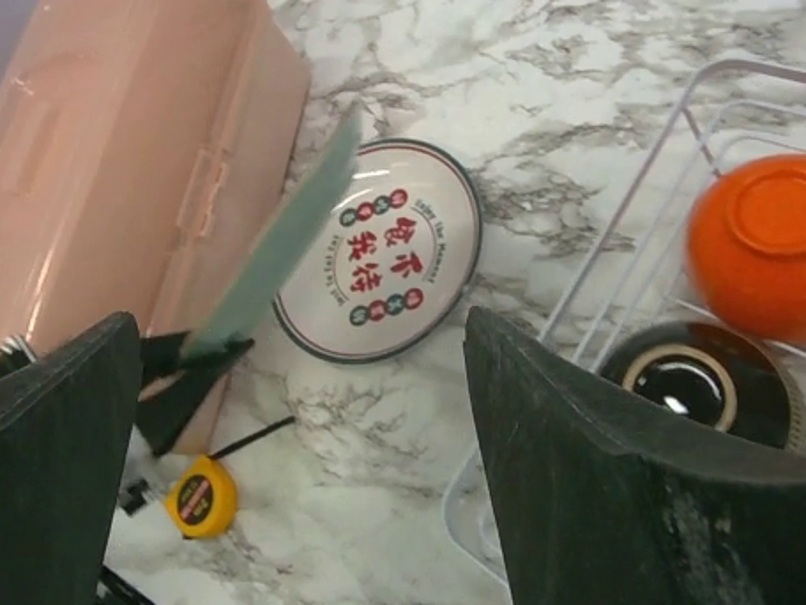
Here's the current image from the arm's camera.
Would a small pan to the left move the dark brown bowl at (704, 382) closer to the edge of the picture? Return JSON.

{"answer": "yes"}

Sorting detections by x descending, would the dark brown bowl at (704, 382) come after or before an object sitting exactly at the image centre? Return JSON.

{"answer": "before"}

